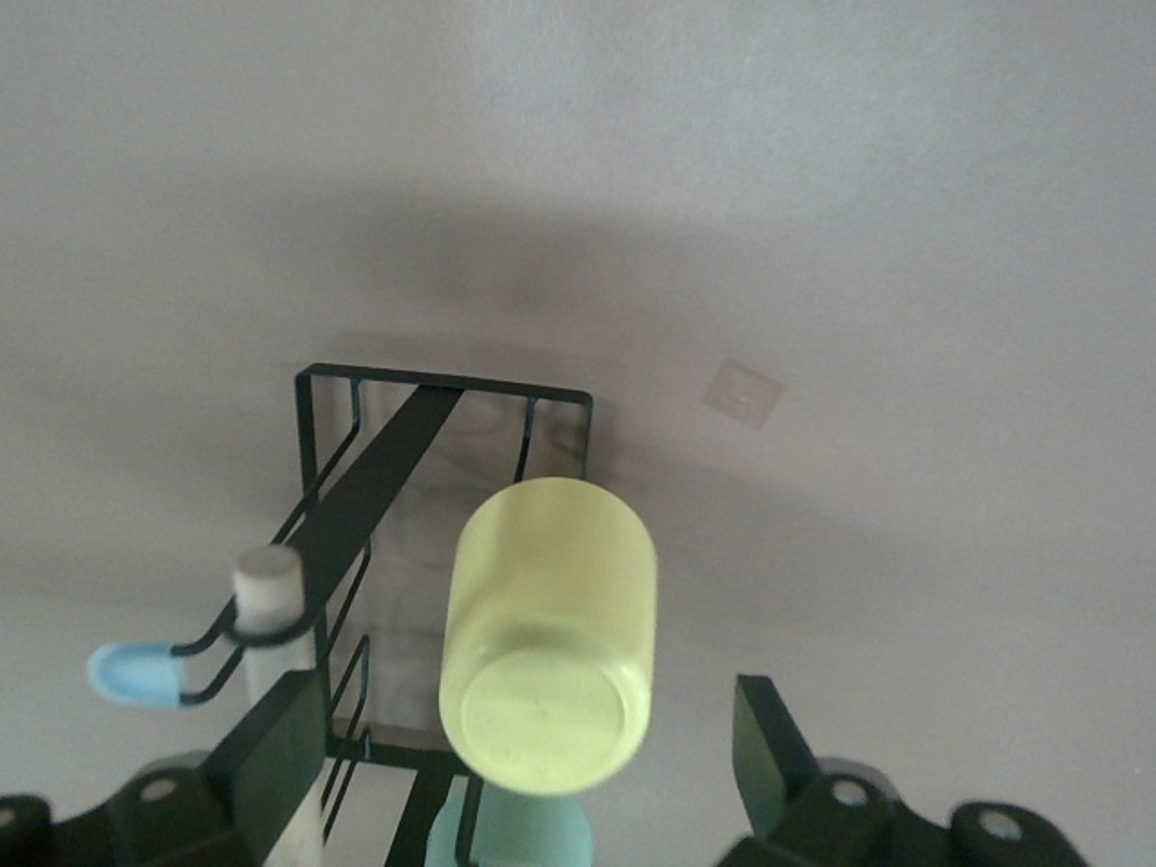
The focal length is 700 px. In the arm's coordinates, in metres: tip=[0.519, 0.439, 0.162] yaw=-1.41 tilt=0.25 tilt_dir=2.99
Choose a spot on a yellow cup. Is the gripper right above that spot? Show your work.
Yellow cup: pixel (553, 640)
Where the gripper would land: (547, 635)
Error right in the picture: about 0.001 m
Error up in the picture: about -0.001 m
Picture right, in the arm's axes = (cos(yaw), sin(yaw)) = (cos(-1.41), sin(-1.41)) = (0.160, -0.987)
Picture up, in the arm's axes = (-sin(yaw), cos(yaw)) = (0.987, 0.160)
Move = error right * picture right + error up * picture up = 0.001 * (0.160, -0.987) + (-0.001) * (0.987, 0.160) = (-0.001, -0.001) m
Goal = tip + move = (0.519, 0.439) + (-0.001, -0.001) = (0.518, 0.438) m
Distance to move = sqrt((-0.001)^2 + (-0.001)^2) = 0.001 m
Lined up (within 0.02 m)? 0.001 < 0.02, so yes
